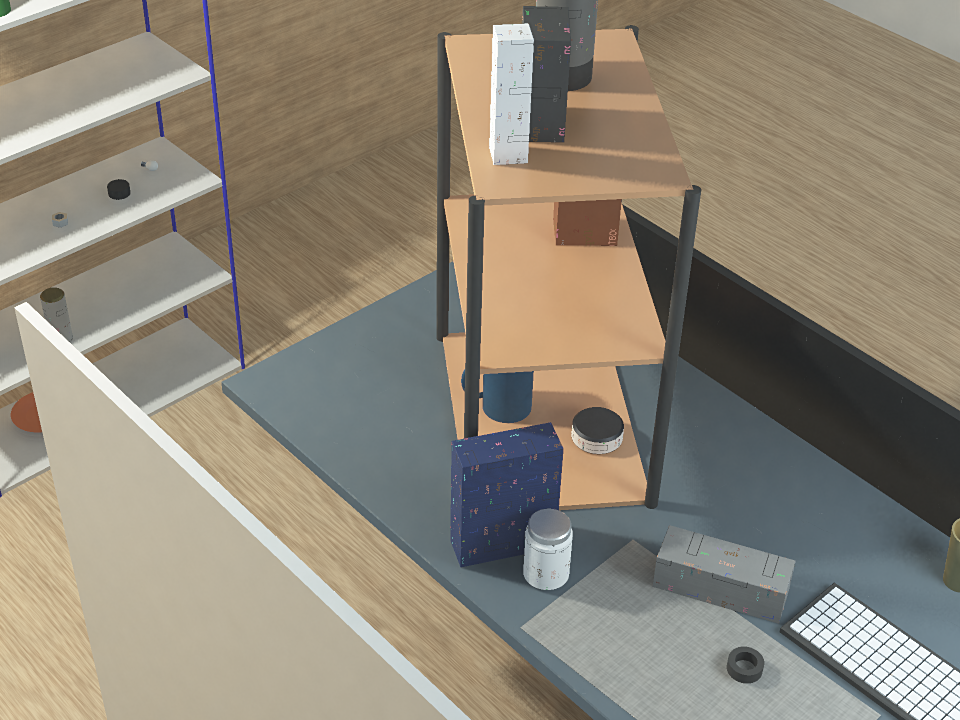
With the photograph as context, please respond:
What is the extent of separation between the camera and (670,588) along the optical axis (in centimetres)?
231.9

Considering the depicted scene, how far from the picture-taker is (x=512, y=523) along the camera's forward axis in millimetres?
2323

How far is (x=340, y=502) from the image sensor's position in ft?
11.645

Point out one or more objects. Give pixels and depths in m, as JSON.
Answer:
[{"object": "box", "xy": [723, 573], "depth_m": 2.266}]

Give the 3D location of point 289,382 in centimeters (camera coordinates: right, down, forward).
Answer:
(-32.9, 3.9, 266.7)

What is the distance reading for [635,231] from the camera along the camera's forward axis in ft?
9.120

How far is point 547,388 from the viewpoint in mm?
2654

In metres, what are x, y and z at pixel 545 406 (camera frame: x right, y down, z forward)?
(0.111, 0.079, 2.620)

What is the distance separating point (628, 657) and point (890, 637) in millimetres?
385

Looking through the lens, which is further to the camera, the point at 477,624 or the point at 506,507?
the point at 477,624

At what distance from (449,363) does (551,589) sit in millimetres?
535

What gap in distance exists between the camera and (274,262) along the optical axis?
13.880 feet

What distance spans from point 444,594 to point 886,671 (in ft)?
4.332

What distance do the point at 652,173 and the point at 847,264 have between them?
2.320m

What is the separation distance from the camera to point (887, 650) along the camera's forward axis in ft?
7.315

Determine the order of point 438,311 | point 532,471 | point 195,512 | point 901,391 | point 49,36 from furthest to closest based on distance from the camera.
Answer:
point 49,36 > point 438,311 > point 901,391 > point 532,471 > point 195,512

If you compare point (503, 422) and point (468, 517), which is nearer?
point (468, 517)

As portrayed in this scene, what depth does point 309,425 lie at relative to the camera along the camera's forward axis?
2.586 meters
